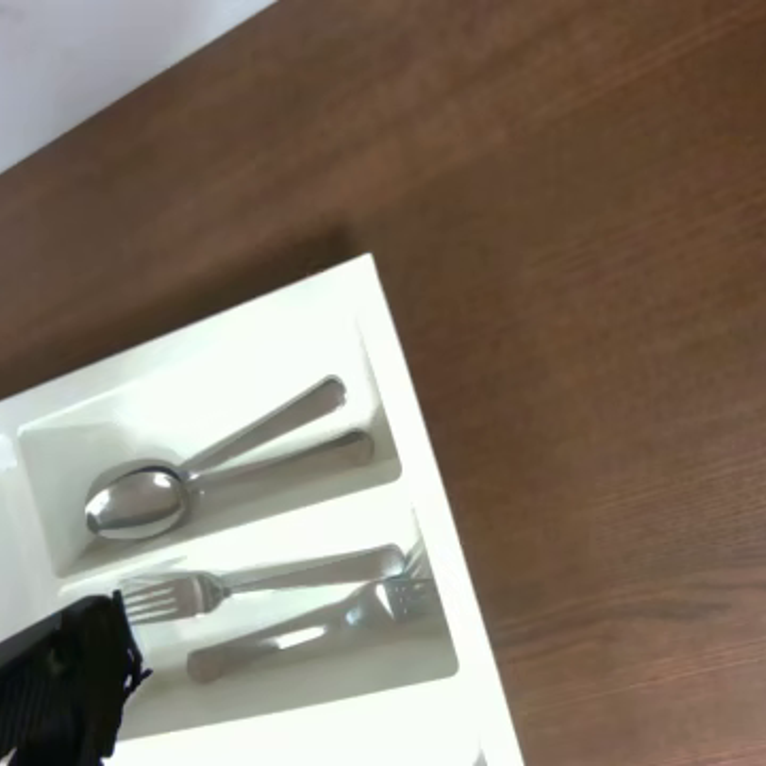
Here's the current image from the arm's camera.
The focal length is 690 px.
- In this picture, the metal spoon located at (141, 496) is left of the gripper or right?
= left
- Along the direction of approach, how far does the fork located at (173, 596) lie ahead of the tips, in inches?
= 11
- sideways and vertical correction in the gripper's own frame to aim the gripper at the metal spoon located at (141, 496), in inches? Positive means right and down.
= [-8, 7]
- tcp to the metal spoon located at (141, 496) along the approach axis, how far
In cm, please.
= 29
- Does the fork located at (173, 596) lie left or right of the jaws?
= left
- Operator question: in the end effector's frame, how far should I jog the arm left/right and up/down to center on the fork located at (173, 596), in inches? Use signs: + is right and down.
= [-7, 9]
